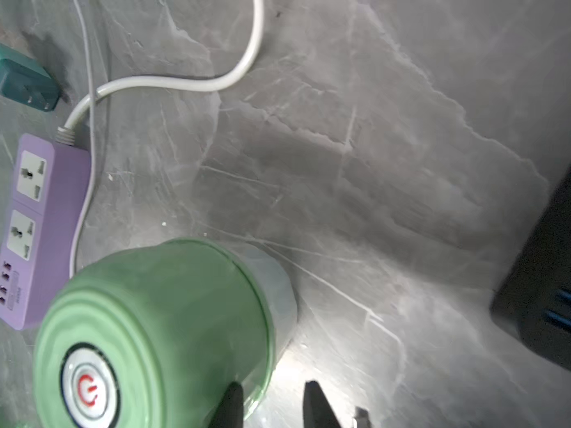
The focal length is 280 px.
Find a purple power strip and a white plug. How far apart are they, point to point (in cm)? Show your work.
Purple power strip: pixel (53, 166), depth ≈ 22.5 cm
White plug: pixel (24, 226), depth ≈ 24.0 cm
Difference across the image ≈ 5.9 cm
Depth difference = 24.0 - 22.5 = 1.5 cm
Straight-line distance = √(difference across the image² + depth difference²) = √(5.9² + 1.5²) = 6.1 cm
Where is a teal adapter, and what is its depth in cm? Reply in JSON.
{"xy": [18, 76], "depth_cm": 23.5}
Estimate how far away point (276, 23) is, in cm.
18.2
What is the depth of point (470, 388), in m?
0.15
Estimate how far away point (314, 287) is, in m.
0.18
